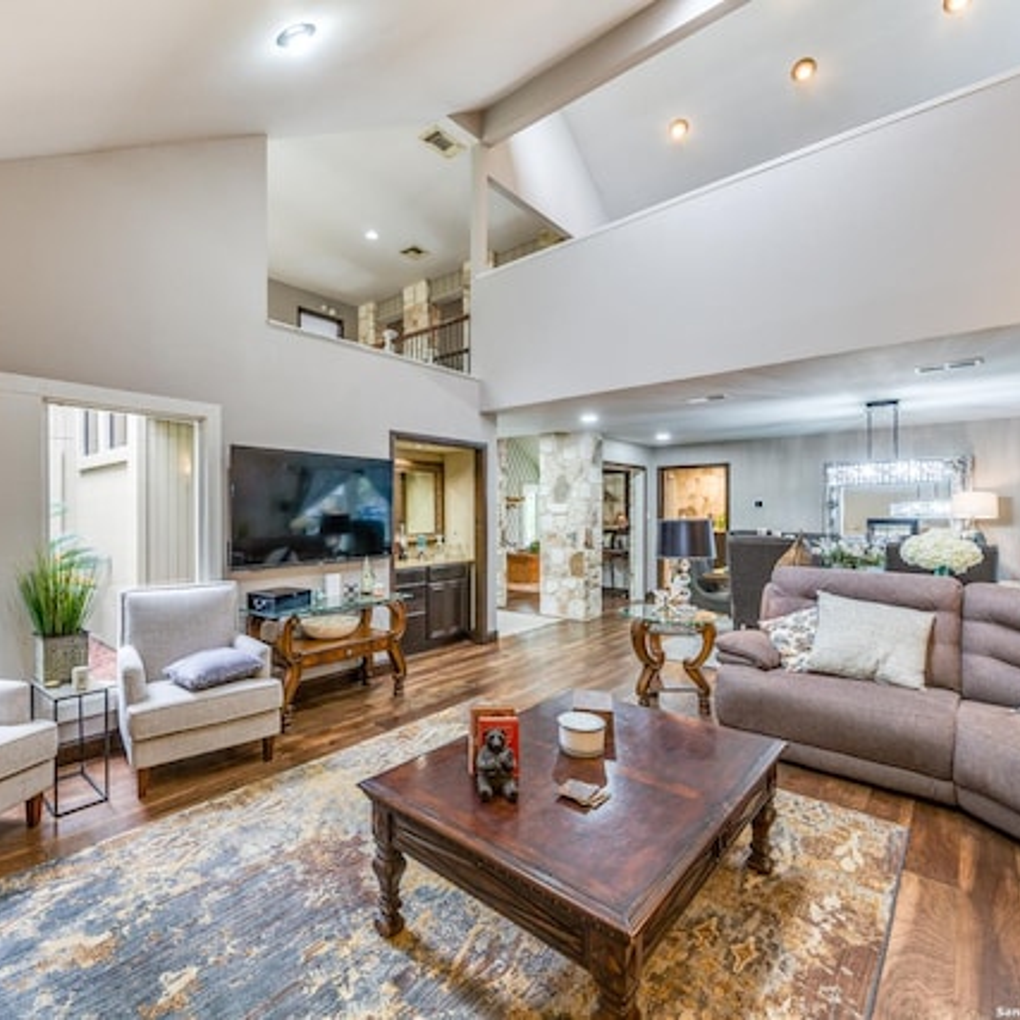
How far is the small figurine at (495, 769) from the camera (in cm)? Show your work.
Endpoints: (493, 728), (497, 797)
Actual size ~ 22.2 cm
Apparent size = sqrt((497 - 493)**2 + (797 - 728)**2) = 69 px
Focal length ~ 570 px
Depth = focal length * actual size / apparent size = 570 * 22.2 / 69 = 183.4 cm
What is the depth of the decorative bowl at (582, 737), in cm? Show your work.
Endpoints: (558, 734), (606, 734)
Actual size ~ 17.6 cm
Apparent size = 606 - 558 = 48 px
Depth = focal length * actual size / apparent size = 570 * 17.6 / 48 = 209.0 cm
